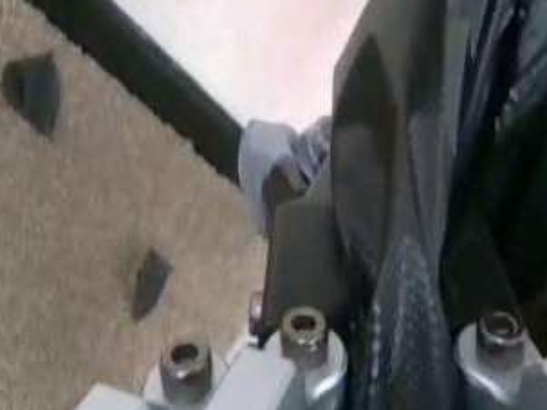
**Less than 80 centimetres between the lens and point [29, 250]?**
yes

**Quick one: depth of point [334, 221]? Use a full sentence.**
Point [334, 221] sits 11.6 centimetres from the camera.

**Is point [361, 152] more remote from the camera than point [324, 400]?**
yes

**How far away from the viewer does point [457, 44] sit? Use a full sentence.**
From the viewpoint of this photo, point [457, 44] is 11.1 centimetres away.

**Let me know the depth of point [83, 67]. Use a full sentence.**
From the viewpoint of this photo, point [83, 67] is 45.5 centimetres away.

